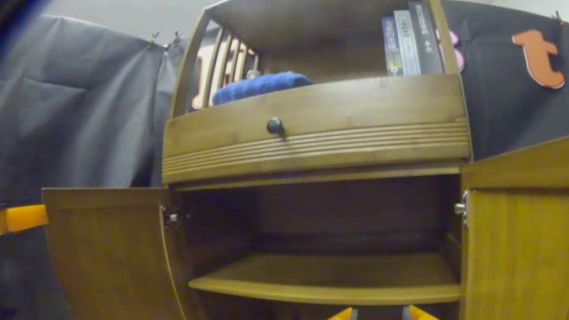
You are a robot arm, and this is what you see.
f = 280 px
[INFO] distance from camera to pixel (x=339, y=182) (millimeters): 662
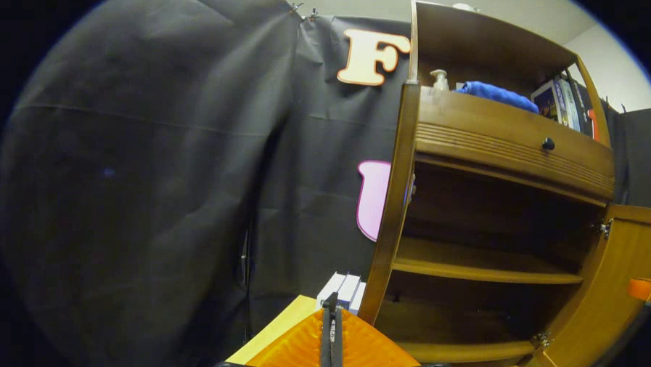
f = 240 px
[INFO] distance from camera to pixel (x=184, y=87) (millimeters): 384
